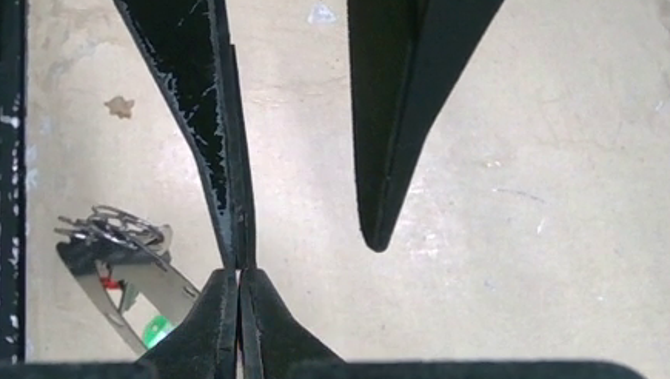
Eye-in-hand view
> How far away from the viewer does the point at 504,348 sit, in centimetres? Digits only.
35.7
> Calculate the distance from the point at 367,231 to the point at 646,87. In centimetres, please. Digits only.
33.8
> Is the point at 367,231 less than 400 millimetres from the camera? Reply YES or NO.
YES
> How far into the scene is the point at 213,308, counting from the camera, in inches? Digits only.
4.3
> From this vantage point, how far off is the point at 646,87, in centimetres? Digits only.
43.6
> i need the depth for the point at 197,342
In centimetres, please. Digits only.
9.3
